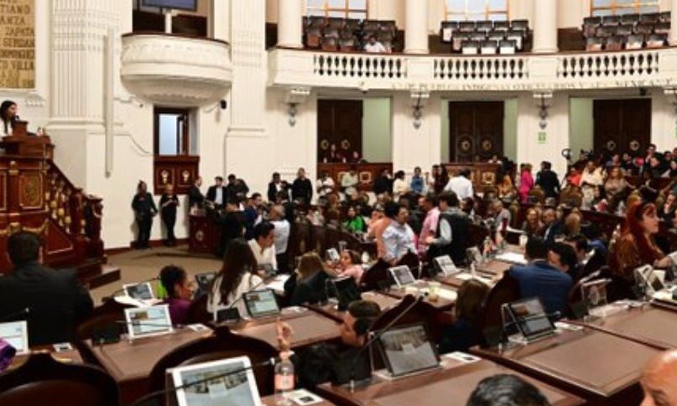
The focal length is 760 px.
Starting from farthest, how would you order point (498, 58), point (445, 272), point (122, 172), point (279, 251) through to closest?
point (498, 58) → point (122, 172) → point (279, 251) → point (445, 272)

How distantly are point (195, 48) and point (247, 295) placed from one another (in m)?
11.7

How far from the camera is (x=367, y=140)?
2078 cm

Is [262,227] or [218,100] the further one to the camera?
[218,100]

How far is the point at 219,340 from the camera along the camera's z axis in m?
3.28

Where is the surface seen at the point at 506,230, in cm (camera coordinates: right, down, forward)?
(256, 41, 1152)

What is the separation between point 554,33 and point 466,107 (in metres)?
2.87

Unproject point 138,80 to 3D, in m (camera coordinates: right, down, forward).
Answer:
(-3.91, -2.39, 15.41)

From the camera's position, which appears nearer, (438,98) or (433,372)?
(433,372)

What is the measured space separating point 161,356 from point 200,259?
1011cm

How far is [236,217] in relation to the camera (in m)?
12.6

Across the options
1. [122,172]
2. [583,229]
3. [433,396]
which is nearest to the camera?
[433,396]

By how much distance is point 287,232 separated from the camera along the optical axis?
36.3ft

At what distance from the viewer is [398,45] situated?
19.9 meters

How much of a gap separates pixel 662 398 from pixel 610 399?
1039 mm

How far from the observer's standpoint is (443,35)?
63.7 feet

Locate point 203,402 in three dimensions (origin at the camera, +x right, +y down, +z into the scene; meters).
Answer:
(-0.48, 0.71, 2.74)

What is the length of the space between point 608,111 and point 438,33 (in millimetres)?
4828

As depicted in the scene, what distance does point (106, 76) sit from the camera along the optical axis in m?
15.1

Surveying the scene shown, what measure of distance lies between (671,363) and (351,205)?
36.0ft

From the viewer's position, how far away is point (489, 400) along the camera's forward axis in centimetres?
175

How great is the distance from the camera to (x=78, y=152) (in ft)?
48.3

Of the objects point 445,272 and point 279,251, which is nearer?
point 445,272
